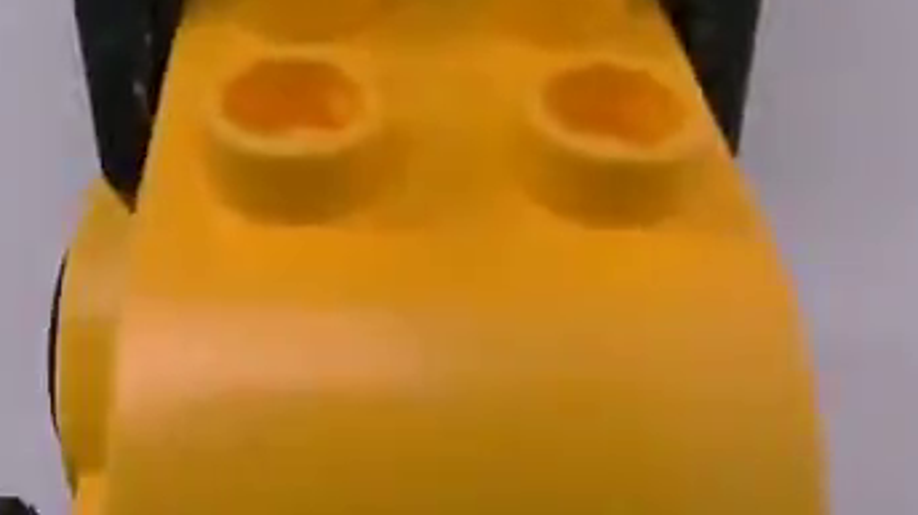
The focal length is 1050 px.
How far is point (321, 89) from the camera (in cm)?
5.9
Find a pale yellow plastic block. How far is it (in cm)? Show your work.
Location: (463, 457)
Edges: (116, 354), (804, 354)
Apparent size = 804 - 116 = 688 px
Physical size ≈ 3.3 cm
Distance from the camera = focal length · physical size / apparent size = 1050 · 3.3 / 688 = 5.0 cm
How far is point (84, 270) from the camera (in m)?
0.081
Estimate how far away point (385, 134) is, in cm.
5.6
